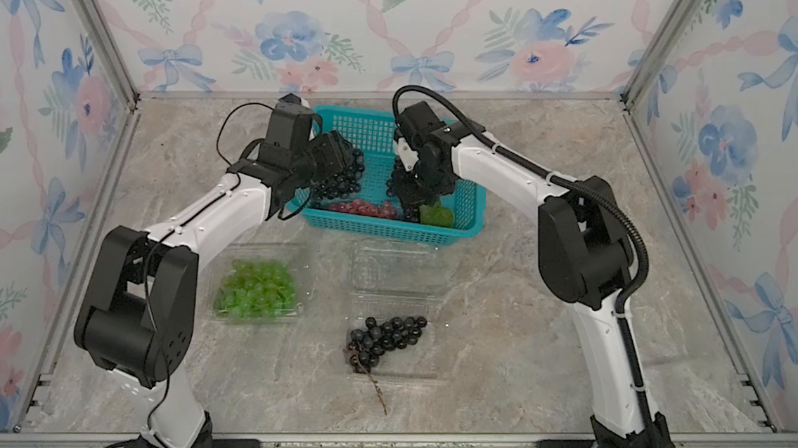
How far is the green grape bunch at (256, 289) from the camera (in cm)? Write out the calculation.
Real size ≈ 9.7 cm
Edge pixels: (256, 259), (256, 319)
Size in the image = 319 - 259 = 60 px
Focal length ≈ 530 px
Distance from the camera = focal length × real size / size in the image = 530 × 9.7 / 60 = 85.7 cm
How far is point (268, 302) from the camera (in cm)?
85.5
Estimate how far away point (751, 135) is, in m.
0.901
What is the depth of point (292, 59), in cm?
118.7
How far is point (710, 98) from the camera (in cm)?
101.4
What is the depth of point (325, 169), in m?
0.836
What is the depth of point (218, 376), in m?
0.842
